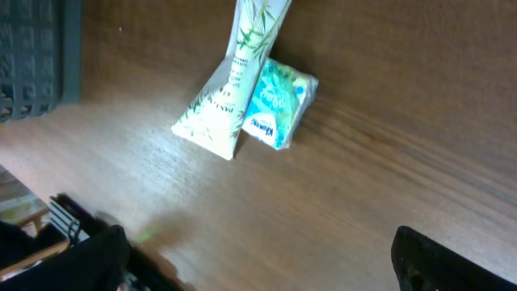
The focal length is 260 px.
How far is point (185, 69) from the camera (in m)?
0.32
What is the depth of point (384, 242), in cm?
25.0
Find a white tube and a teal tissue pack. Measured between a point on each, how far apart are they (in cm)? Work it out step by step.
White tube: pixel (208, 124), depth ≈ 27.6 cm
Teal tissue pack: pixel (283, 97), depth ≈ 23.8 cm
Offset in the image plane ≈ 7.7 cm
Depth offset = 27.6 - 23.8 = 3.8 cm
Straight-line distance = sqrt(offset in the image plane^2 + depth offset^2) = sqrt(7.7^2 + 3.8^2) = 8.6 cm
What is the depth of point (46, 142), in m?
0.52
